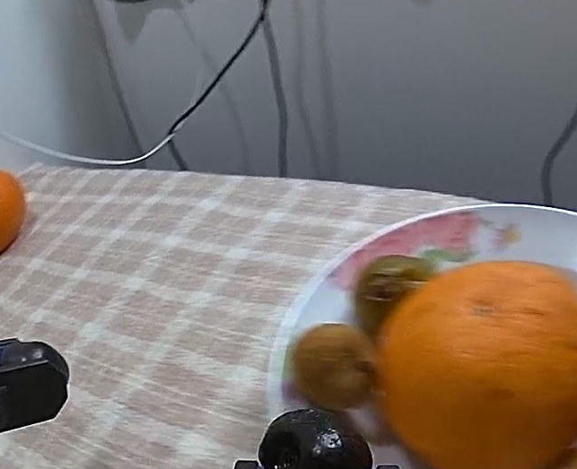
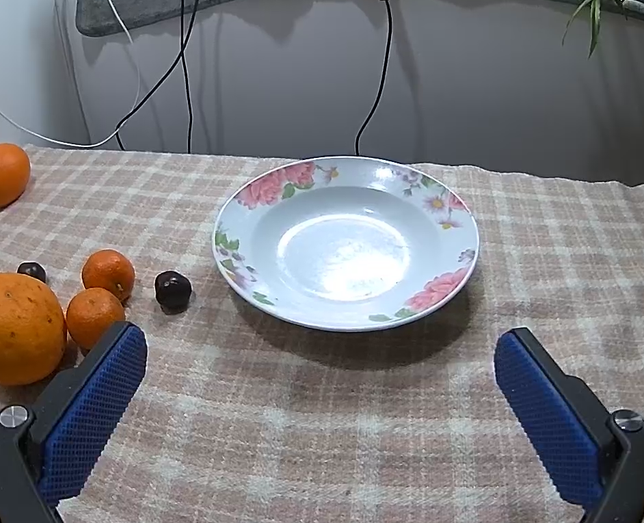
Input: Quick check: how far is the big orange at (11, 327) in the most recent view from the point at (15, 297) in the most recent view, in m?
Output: 0.021 m
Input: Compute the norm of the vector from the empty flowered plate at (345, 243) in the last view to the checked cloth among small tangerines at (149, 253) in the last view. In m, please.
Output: 0.150 m
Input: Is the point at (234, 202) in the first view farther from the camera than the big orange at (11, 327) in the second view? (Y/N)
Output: Y
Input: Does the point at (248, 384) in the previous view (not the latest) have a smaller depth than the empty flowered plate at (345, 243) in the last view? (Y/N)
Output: Y
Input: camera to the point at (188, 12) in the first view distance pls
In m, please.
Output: 0.506 m
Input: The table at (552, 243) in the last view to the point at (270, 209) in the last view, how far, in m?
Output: 0.227 m
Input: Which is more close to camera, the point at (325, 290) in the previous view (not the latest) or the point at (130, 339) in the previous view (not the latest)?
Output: The point at (325, 290) in the previous view (not the latest)
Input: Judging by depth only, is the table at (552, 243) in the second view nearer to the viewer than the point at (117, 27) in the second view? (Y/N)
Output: Y
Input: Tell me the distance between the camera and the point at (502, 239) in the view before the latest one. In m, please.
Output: 0.233 m
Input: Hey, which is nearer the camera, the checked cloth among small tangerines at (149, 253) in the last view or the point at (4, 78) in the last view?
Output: The checked cloth among small tangerines at (149, 253) in the last view
